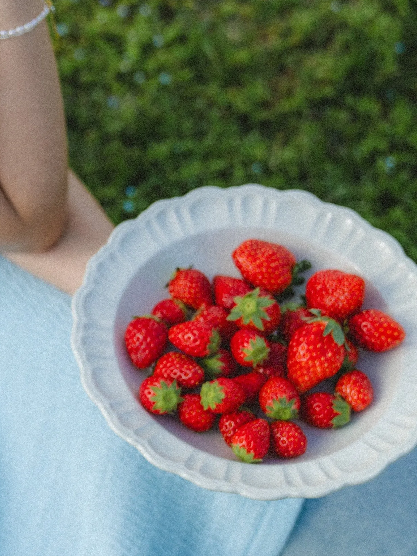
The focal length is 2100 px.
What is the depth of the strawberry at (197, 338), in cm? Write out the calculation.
Edge pixels: (168, 338), (221, 338)
Physical size ≈ 3.2 cm
Apparent size = 221 - 168 = 53 px
Distance from the camera = focal length * physical size / apparent size = 2100 * 3.2 / 53 = 126.8 cm
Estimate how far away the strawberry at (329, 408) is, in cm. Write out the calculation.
Edge pixels: (302, 410), (351, 410)
Physical size ≈ 3.0 cm
Apparent size = 351 - 302 = 49 px
Distance from the camera = focal length * physical size / apparent size = 2100 * 3.0 / 49 = 128.6 cm
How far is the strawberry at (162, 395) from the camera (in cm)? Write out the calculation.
Edge pixels: (138, 395), (181, 395)
Physical size ≈ 2.6 cm
Apparent size = 181 - 138 = 43 px
Distance from the camera = focal length * physical size / apparent size = 2100 * 2.6 / 43 = 127.0 cm
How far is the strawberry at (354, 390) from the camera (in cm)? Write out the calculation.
Edge pixels: (341, 375), (370, 404)
Physical size ≈ 2.5 cm
Apparent size = sqrt((370 - 341)^2 + (404 - 375)^2) = 41 px
Distance from the camera = focal length * physical size / apparent size = 2100 * 2.5 / 41 = 128.0 cm
